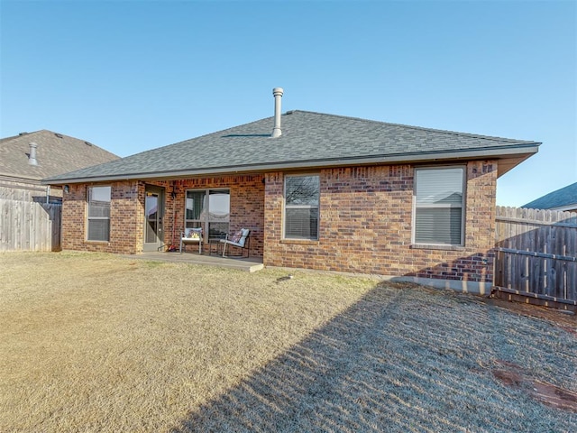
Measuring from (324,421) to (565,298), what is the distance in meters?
5.78

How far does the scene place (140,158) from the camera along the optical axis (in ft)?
35.6

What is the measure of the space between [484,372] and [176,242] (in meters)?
9.77

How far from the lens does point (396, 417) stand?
2088 millimetres

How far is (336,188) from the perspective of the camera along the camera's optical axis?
22.8ft

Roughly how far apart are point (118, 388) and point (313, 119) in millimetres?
9543

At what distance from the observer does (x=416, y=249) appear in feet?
20.6

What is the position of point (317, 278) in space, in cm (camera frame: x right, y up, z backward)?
(66, -140, -654)

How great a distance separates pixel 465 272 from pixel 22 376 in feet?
22.5

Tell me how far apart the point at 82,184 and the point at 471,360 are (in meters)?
12.2

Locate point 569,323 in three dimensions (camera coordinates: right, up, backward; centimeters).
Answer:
(434, -165, -447)

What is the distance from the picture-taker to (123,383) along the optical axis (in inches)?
96.0

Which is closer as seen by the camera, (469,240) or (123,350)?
(123,350)

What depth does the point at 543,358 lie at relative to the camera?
10.3ft

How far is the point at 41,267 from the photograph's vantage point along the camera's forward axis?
762 cm

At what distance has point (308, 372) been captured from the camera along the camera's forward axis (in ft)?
8.81

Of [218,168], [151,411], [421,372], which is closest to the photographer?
[151,411]

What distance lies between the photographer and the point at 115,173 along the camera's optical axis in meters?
9.41

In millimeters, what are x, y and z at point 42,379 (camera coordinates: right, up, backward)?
(-2123, -1406, -2496)

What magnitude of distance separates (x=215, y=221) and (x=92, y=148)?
16574mm

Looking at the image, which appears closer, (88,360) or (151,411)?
(151,411)

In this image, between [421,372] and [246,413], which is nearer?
[246,413]

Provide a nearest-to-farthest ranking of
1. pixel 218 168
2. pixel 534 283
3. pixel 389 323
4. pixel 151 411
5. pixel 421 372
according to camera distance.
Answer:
pixel 151 411 → pixel 421 372 → pixel 389 323 → pixel 534 283 → pixel 218 168
